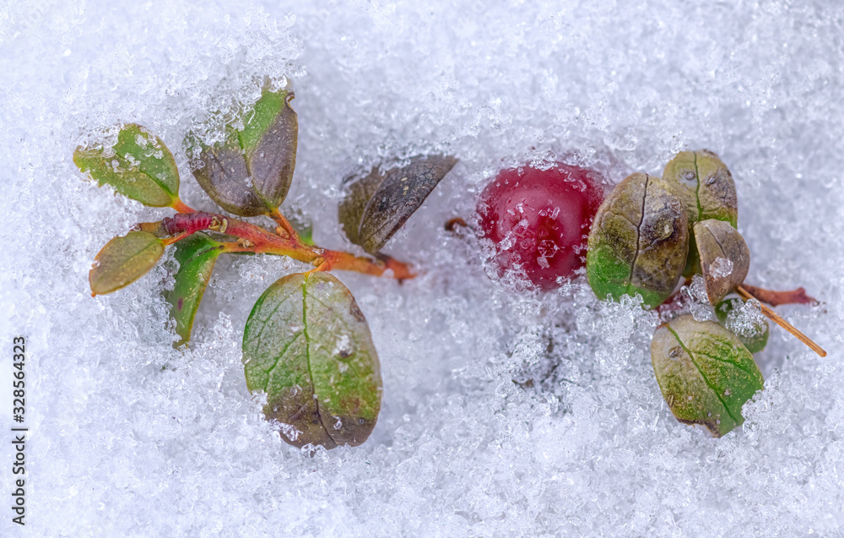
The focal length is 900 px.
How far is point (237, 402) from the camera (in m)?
0.063
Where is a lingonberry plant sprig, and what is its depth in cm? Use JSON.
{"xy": [293, 308], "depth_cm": 6.0}
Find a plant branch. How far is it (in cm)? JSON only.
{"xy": [274, 244], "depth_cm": 6.2}
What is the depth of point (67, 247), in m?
0.062
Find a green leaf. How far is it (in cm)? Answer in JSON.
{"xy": [314, 361], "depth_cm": 5.9}
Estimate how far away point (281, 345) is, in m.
0.059
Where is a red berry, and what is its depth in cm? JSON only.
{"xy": [540, 219], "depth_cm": 6.2}
